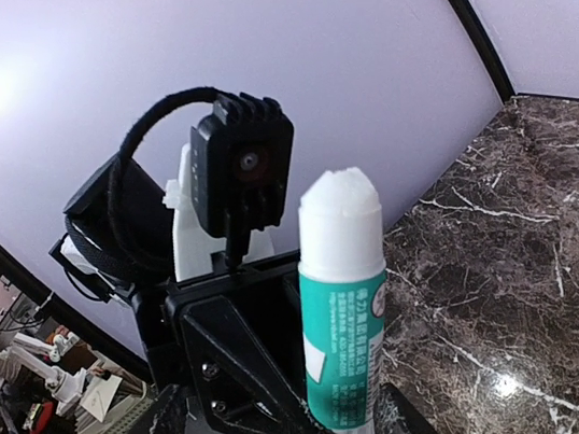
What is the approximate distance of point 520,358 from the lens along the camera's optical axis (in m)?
0.354

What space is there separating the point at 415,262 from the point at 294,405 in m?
0.521

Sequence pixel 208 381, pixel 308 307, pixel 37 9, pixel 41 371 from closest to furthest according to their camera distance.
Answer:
pixel 308 307 → pixel 208 381 → pixel 37 9 → pixel 41 371

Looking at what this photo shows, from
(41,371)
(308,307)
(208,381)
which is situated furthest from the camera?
(41,371)

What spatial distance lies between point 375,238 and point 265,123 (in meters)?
0.064

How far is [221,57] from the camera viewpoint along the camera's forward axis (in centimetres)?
56.0

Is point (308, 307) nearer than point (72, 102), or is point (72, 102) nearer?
point (308, 307)

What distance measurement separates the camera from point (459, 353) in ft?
1.372

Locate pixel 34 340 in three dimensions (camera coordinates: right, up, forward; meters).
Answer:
(-0.813, -0.400, 0.942)

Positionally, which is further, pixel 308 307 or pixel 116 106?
pixel 116 106

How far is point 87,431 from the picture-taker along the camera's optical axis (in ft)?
2.126

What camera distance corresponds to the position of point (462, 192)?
62.3cm

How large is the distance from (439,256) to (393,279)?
87mm

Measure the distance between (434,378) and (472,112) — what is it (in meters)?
0.586

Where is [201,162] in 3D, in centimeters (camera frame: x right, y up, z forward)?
(-3.2, 2.0, 13.0)

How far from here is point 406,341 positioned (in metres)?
0.489

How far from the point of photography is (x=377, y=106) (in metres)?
0.665

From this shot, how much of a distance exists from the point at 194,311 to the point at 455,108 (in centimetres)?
75.4

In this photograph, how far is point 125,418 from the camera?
2.200 feet

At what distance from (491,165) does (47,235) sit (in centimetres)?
81.1

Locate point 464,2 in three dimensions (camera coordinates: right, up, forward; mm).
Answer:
(377, 455, 637)

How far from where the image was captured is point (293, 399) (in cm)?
11.2

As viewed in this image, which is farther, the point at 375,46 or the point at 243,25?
the point at 375,46
